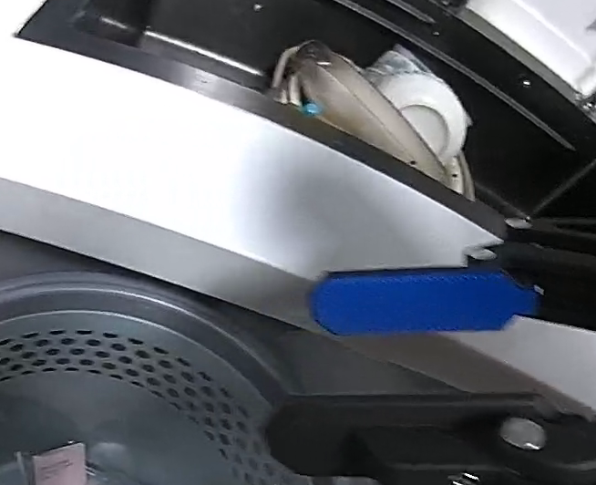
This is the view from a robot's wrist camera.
Need the farther of the surface at (395, 365) and the surface at (166, 5) from the camera.

surface at (166, 5)

please estimate depth for the surface at (169, 341)
Answer in cm.

29.2

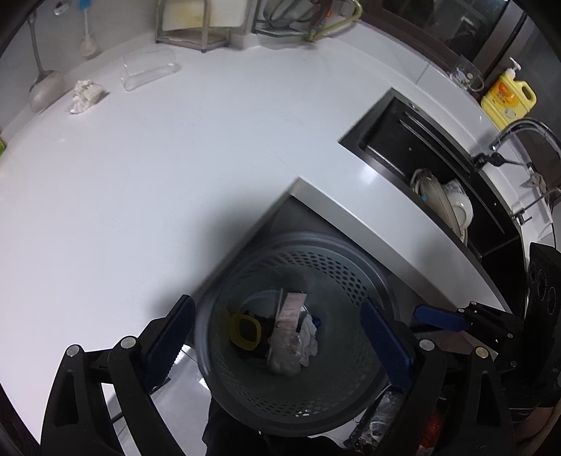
Need the farther of the surface at (156, 253) and the surface at (175, 341) from the camera.

surface at (156, 253)

please estimate depth for the surface at (360, 218)
Answer in cm.

23.5

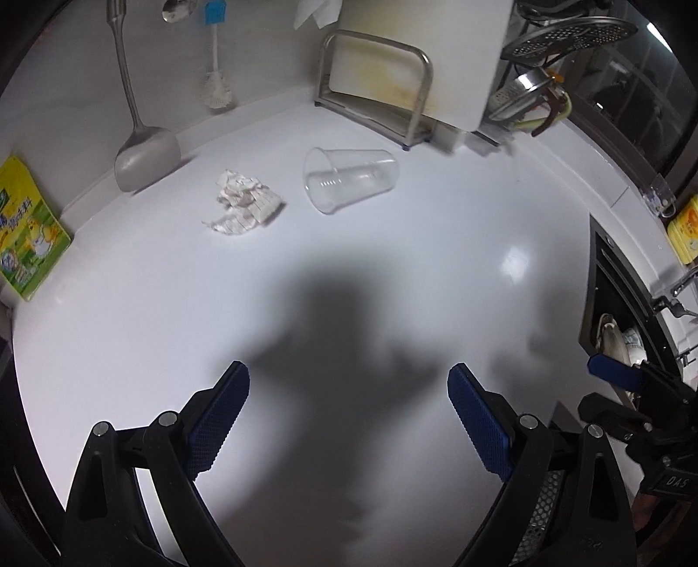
Need the farther of the surface at (402, 269) and the surface at (469, 155) from the camera.

surface at (469, 155)

please estimate depth for the surface at (183, 141)
Answer in cm.

29.7

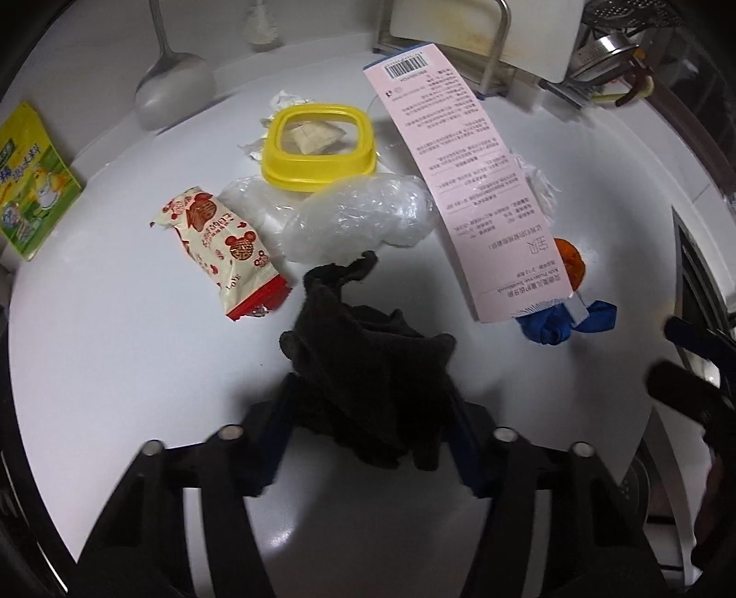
Need the farther of the surface at (431, 388) and the surface at (135, 393) from the camera.

surface at (135, 393)

please estimate depth for the surface at (563, 122)
Answer in cm.

30.8

